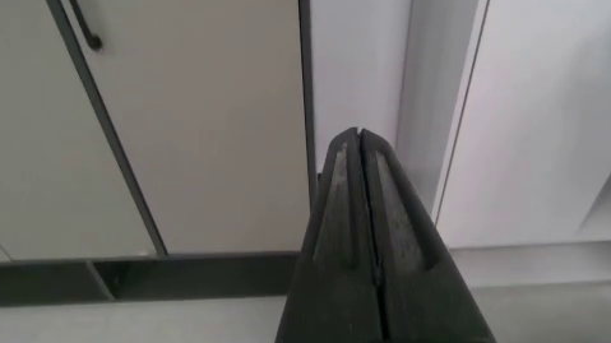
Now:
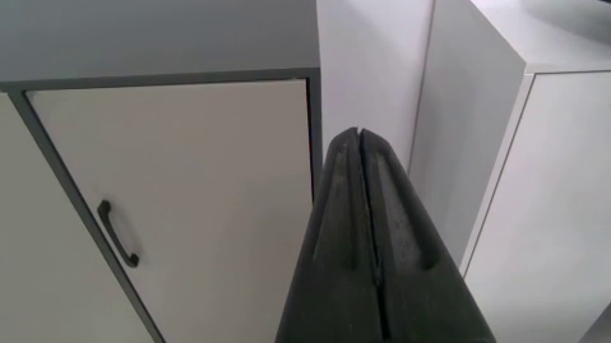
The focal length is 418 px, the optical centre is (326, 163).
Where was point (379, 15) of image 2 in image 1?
out of view
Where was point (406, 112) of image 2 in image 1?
out of view
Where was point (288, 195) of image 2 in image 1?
out of view
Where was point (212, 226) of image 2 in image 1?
out of view
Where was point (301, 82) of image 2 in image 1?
out of view
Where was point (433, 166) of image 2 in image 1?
out of view
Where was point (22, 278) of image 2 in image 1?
out of view
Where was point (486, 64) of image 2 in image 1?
out of view
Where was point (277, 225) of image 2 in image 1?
out of view
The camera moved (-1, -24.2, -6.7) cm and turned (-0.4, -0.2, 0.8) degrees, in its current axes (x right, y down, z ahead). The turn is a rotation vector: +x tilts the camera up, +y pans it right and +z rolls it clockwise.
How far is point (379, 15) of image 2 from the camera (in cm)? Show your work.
Match in image 1: out of view, so can't triangulate
Estimated depth ~ 56.0 cm
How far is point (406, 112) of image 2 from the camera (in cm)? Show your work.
Match in image 1: out of view, so can't triangulate
Estimated depth ~ 66.5 cm
